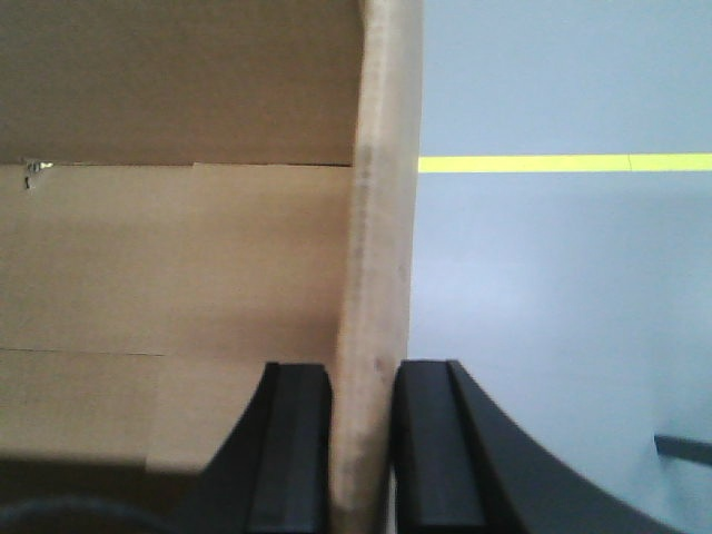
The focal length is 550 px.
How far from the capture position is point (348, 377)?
86 millimetres

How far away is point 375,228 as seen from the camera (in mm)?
93

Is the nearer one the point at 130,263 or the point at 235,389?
the point at 235,389

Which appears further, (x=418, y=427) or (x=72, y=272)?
(x=72, y=272)

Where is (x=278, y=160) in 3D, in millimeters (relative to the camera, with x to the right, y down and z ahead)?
(-72, -82, 529)

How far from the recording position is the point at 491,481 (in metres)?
0.071

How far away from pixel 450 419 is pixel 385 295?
0.89 inches

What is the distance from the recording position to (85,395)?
0.484 metres

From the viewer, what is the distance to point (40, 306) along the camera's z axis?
58.3 cm

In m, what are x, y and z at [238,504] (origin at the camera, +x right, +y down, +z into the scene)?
(-0.015, 0.033, 0.070)

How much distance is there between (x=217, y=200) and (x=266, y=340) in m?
0.192

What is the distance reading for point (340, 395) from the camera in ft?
0.281

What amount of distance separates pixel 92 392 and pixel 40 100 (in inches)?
10.96

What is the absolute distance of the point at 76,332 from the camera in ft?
1.777

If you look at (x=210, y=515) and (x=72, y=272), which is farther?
(x=72, y=272)

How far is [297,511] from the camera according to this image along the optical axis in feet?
0.235

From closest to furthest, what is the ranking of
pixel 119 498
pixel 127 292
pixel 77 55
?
pixel 77 55, pixel 119 498, pixel 127 292

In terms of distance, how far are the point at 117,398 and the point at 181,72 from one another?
325 mm

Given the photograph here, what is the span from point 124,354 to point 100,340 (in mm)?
37

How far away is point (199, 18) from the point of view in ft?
0.729

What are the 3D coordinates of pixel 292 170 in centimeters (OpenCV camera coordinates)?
(-6.3, -7.8, 56.7)

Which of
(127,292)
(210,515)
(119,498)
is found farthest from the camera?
(127,292)
